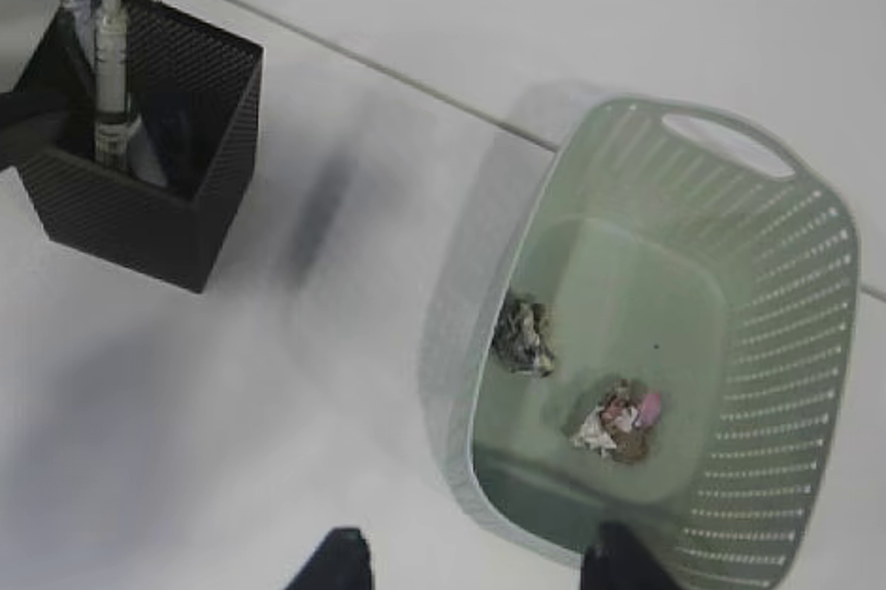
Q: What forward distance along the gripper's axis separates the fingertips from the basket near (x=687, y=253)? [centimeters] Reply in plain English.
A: In the pointing direction, the distance still to close between the jaws and the basket near (x=687, y=253) is 37.4 centimeters.
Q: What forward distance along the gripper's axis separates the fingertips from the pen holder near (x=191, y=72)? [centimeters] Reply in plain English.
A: In the pointing direction, the distance still to close between the jaws and the pen holder near (x=191, y=72) is 30.1 centimeters.
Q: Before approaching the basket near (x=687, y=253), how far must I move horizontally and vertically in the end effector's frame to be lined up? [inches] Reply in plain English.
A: The sideways and vertical offset from the gripper's axis to the basket near (x=687, y=253) is 4.8 inches to the right and 3.2 inches down.
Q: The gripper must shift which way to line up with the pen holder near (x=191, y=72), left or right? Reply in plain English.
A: From the hand's current position, the pen holder near (x=191, y=72) is to the left.
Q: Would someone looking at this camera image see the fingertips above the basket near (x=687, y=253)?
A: No.
